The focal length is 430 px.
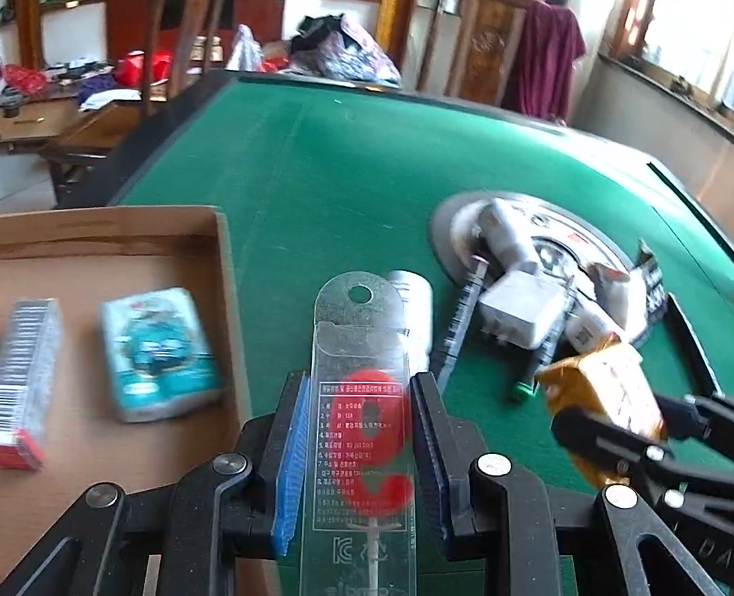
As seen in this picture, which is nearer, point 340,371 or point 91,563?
point 91,563

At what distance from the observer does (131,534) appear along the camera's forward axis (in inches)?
2.43

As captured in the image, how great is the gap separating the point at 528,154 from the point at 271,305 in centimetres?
47.0

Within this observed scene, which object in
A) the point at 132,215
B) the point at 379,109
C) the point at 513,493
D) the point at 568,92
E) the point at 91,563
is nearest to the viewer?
the point at 91,563

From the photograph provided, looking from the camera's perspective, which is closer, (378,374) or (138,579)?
(138,579)

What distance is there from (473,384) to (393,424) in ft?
0.519

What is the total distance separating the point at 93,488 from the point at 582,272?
0.402 m

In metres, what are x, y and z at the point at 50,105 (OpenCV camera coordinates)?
(-1.690, -1.016, 1.651)

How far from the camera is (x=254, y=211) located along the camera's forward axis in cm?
35.4

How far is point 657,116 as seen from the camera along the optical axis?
1.405m

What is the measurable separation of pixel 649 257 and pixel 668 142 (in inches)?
61.11

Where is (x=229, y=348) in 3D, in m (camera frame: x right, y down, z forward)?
(-0.069, 0.025, 0.206)

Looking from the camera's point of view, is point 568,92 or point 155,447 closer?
point 155,447

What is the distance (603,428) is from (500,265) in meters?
0.221

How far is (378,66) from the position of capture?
1.767 metres

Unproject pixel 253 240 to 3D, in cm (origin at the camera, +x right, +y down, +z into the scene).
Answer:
(-8.9, -4.4, 32.4)

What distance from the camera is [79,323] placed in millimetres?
220

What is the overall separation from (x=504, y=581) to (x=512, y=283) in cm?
25.9

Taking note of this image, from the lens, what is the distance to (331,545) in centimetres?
9.1

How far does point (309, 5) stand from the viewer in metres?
1.844

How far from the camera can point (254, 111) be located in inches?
20.71

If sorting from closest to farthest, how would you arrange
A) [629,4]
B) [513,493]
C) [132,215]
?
[513,493], [132,215], [629,4]

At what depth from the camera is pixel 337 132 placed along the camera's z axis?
50.3 centimetres
